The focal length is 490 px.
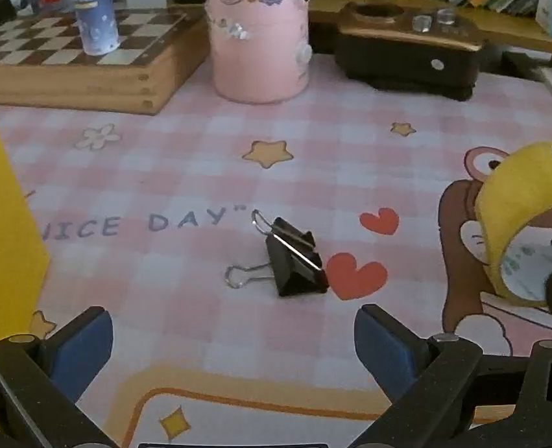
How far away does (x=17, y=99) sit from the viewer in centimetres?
40.1

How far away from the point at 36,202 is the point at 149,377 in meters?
0.17

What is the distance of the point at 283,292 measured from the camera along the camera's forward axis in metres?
0.25

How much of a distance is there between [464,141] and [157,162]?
231mm

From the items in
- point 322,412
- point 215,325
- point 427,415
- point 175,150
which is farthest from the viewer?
point 175,150

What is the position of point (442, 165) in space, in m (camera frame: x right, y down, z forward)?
(0.118, -0.040, 0.328)

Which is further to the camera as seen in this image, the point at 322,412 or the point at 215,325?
the point at 215,325

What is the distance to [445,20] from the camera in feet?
1.28

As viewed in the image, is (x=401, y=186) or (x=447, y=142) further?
(x=447, y=142)

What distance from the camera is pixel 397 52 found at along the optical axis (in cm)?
38.1

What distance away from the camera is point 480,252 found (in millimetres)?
266

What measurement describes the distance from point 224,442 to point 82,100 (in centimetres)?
31.5

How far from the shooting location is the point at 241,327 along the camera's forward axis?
0.23 meters

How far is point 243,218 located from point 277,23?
6.25 inches

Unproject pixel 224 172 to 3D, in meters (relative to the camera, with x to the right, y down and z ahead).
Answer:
(-0.034, -0.035, 0.324)

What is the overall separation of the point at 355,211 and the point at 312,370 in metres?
0.11

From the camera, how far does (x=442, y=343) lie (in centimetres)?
10.0

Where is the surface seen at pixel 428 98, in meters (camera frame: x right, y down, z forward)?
(0.134, -0.107, 0.397)

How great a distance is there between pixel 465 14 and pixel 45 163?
44.0 cm

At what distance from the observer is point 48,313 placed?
0.24 metres

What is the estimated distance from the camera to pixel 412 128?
0.36 metres

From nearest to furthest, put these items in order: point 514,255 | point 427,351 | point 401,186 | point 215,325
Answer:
point 427,351 < point 215,325 < point 514,255 < point 401,186
